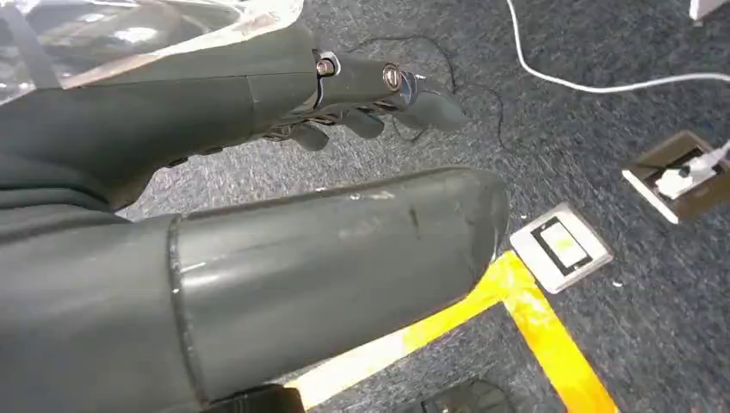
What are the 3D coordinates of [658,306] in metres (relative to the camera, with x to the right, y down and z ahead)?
(0.414, 0.141, 0.524)

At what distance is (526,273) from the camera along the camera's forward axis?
1.982 ft

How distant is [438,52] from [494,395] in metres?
0.68

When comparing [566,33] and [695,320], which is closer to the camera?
[695,320]

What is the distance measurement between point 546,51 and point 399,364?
654mm

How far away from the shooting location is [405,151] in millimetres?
764

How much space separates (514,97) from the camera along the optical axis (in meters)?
0.71

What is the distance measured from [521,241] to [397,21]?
0.61 metres

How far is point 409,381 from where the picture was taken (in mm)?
612

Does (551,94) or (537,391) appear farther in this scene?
(551,94)

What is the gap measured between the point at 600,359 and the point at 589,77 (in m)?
0.48

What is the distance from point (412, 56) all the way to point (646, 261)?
23.94 inches

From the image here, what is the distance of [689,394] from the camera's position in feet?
1.59

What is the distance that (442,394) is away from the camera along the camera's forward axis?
1.928 ft

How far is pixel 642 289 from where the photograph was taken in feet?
1.76

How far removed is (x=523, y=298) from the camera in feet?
1.95

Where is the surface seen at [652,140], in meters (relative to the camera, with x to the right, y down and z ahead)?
(0.460, -0.111, 0.596)

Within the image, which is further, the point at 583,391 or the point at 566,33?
the point at 566,33

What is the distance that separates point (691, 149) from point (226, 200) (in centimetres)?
93.0

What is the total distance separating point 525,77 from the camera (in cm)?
71.9

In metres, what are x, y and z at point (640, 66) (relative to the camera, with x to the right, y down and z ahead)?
(0.473, -0.251, 0.642)
